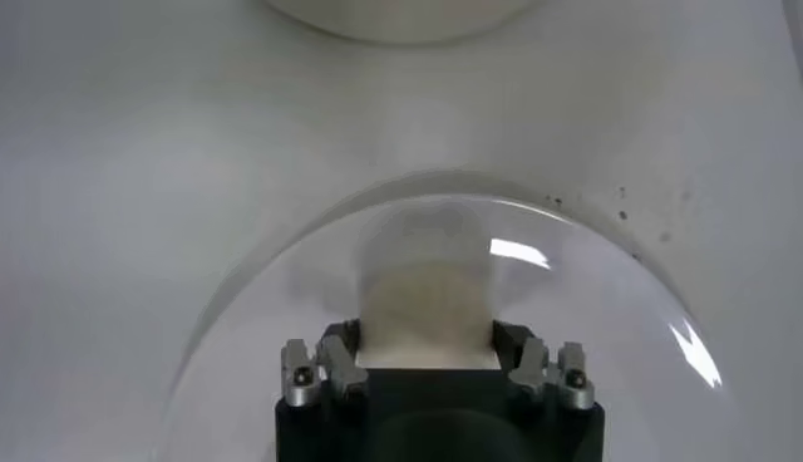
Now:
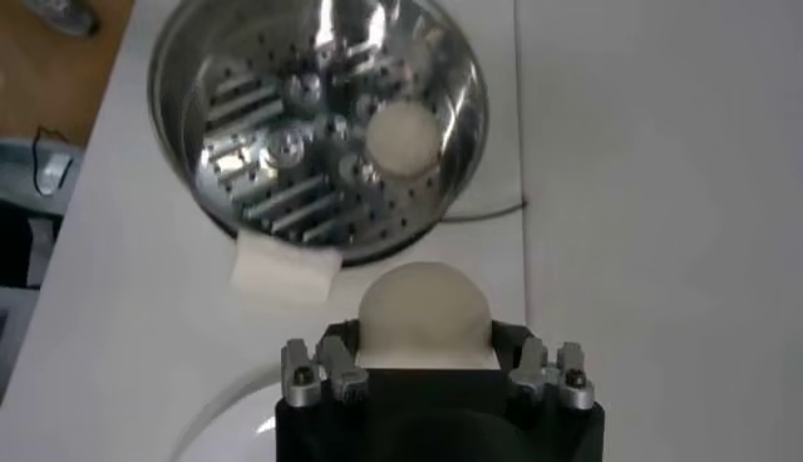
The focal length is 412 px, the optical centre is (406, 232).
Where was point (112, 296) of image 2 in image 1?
[38, 103]
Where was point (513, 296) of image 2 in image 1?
[769, 50]
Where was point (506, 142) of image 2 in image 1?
out of view
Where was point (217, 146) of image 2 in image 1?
out of view
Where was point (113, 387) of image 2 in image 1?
[62, 256]
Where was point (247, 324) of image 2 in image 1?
[287, 131]
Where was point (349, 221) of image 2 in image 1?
out of view
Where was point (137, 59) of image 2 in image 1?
out of view
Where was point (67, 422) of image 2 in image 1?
out of view
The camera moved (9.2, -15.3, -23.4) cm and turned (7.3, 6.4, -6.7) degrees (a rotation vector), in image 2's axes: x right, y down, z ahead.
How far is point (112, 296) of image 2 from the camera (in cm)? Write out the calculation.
Same point in image 1: (38, 103)
Lens distortion: small
Without the rotation = (38, 103) rotated by (-7.3, -6.4, 6.7) degrees = (-20, 100)
Disparity in y = 100 − 296 = -196 px
Pixels from centre = 100 − 232 = -132 px
Depth = (focal length × move down − pixels from centre × move ahead) ÷ disparity = (412 × (-15.3) − (-132) × (-23.4)) ÷ (-196) = (-6303.6 − 3088.8) ÷ (-196) = -9392.4 ÷ (-196) = 47.9 cm
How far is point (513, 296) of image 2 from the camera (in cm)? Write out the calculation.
Same point in image 1: (769, 50)
Lens distortion: small
Without the rotation = (769, 50) rotated by (-7.3, -6.4, 6.7) degrees = (696, 157)
Disparity in x = 696 − 513 = 183 px
Pixels from centre = 696 − 406 = 290 px
Depth = (focal length × move right − pixels from centre × move ahead) ÷ disparity = (412 × 9.2 − 290 × (-23.4)) ÷ 183 = (3790.4 − (-6786)) ÷ 183 = 10576.4 ÷ 183 = 57.8 cm
